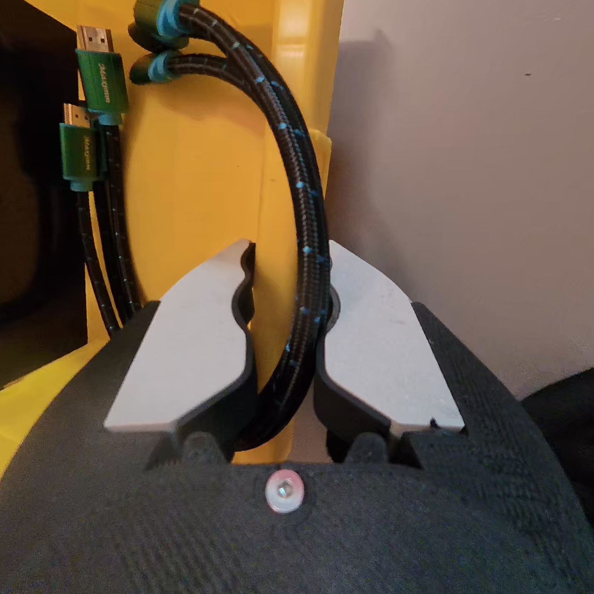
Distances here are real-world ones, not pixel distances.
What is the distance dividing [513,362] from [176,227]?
0.17 metres

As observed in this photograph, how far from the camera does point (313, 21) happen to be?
8.7 cm

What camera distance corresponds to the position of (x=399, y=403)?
0.230ft

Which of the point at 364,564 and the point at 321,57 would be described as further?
the point at 321,57

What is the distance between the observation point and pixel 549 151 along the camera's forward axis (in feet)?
0.40

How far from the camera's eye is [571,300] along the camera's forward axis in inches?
5.29

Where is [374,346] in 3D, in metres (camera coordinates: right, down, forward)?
(0.019, 0.011, 0.082)

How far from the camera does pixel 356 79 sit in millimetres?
135

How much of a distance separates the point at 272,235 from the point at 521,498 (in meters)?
0.09

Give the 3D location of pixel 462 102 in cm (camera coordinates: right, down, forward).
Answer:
(6.6, -7.9, 12.6)

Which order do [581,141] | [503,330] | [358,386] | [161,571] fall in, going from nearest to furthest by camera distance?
[161,571]
[358,386]
[581,141]
[503,330]

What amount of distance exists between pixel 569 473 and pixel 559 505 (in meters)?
0.10

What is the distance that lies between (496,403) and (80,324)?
9.09 inches

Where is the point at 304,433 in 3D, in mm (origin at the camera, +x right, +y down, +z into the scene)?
(3, 75, 192)

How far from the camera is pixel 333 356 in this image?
0.260ft

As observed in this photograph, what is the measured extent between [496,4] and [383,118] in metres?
0.05

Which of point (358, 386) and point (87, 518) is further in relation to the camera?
point (358, 386)

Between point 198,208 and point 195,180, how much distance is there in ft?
0.05

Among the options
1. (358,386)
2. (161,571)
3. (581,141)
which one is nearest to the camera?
(161,571)

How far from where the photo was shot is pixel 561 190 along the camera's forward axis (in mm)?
125

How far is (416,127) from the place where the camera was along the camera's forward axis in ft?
0.44

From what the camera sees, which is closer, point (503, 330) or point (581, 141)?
point (581, 141)

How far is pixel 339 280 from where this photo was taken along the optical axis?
4.07 inches
